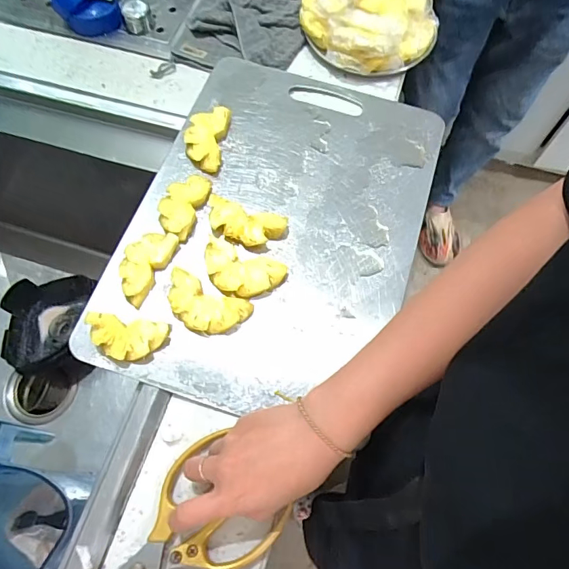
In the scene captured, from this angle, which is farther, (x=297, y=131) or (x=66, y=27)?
(x=66, y=27)

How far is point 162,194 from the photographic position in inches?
18.06

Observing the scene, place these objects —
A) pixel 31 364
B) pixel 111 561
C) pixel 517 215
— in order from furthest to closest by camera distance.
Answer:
pixel 31 364 → pixel 111 561 → pixel 517 215

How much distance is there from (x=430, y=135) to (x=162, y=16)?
1.211 feet

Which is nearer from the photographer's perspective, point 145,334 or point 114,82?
point 145,334

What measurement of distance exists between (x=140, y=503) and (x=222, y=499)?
0.316 feet

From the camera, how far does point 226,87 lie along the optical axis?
513 millimetres

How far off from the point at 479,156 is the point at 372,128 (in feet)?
2.275

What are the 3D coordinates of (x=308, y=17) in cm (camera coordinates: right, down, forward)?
(2.8, -30.8, 52.2)

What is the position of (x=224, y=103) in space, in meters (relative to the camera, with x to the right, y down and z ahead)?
(-0.067, -0.202, 0.506)

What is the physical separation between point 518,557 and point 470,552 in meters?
0.023

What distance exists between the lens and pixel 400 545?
0.330 metres

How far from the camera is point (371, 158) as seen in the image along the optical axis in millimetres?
490

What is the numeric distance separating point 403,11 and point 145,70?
0.315 m

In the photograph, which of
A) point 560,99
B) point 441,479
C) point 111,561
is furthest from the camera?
point 560,99

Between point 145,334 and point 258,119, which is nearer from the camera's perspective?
point 145,334

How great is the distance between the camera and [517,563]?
186mm

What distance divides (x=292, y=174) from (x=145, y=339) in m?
0.226

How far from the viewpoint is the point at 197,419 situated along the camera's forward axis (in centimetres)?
39.3

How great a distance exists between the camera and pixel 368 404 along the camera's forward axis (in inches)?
11.62

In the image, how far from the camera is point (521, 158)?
1292 mm

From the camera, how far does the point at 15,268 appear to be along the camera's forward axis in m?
0.748

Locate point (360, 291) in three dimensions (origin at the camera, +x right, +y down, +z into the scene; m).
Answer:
(0.074, 0.007, 0.438)
